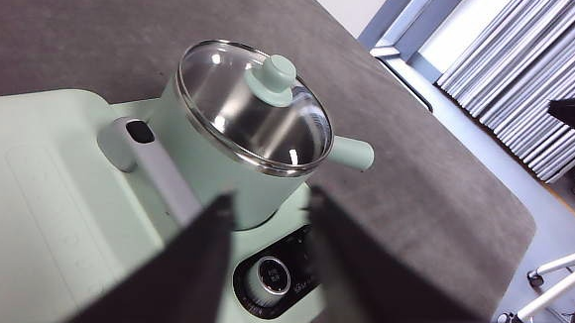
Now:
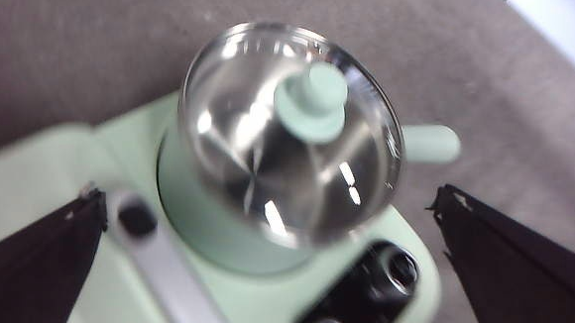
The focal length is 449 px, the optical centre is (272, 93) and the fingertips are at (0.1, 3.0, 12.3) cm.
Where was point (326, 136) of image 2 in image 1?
[280, 103]
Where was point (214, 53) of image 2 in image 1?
[200, 50]
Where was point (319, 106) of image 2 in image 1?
[277, 78]
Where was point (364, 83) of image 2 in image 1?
[306, 91]
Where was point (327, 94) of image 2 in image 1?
[283, 70]
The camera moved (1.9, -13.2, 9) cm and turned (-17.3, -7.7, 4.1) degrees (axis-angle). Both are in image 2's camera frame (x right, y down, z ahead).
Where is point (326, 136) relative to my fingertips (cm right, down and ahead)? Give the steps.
Match in image 1: (280, 103)
Lens distortion: small
Corrected for the turn = (280, 103) rotated by (17.3, 7.7, -4.1) degrees = (339, -40)
Disparity in y = -40 − 136 = -176 px
Pixels from centre = -40 − 93 = -133 px
Depth = (focal length × move down − pixels from centre × move ahead) ÷ disparity = (449 × (-13.2) − (-133) × 9) ÷ (-176) = (-5926.8 − (-1197)) ÷ (-176) = -4729.8 ÷ (-176) = 26.9 cm
Right of the camera = (x − centre x) × depth ÷ focal length = (326 − 272) × 26.9 ÷ 449 = 3.2 cm
Down from the camera = (y − centre y) × depth ÷ focal length = (136 − 93) × 26.9 ÷ 449 = 2.6 cm
Offset = (right, down, depth) − fingertips = (3.2, 2.6, 26.9) − (0.1, 3.0, 12.3) = (3.1, -0.4, 14.6) cm
Between the fingers? no
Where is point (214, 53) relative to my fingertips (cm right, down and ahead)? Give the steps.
Match in image 1: (200, 50)
Lens distortion: small
Corrected for the turn = (200, 50) rotated by (17.3, 7.7, -4.1) degrees = (250, -90)
Disparity in y = -90 − 53 = -143 px
Pixels from centre = -90 − 93 = -183 px
Depth = (focal length × move down − pixels from centre × move ahead) ÷ disparity = (449 × (-13.2) − (-183) × 9) ÷ (-143) = (-5926.8 − (-1647)) ÷ (-143) = -4279.8 ÷ (-143) = 29.9 cm
Right of the camera = (x − centre x) × depth ÷ focal length = (214 − 272) × 29.9 ÷ 449 = -3.9 cm
Down from the camera = (y − centre y) × depth ÷ focal length = (53 − 93) × 29.9 ÷ 449 = -2.7 cm
Offset = (right, down, depth) − fingertips = (-3.9, -2.7, 29.9) − (0.1, 3.0, 12.3) = (-4.0, -5.7, 17.6) cm
Between the fingers? no
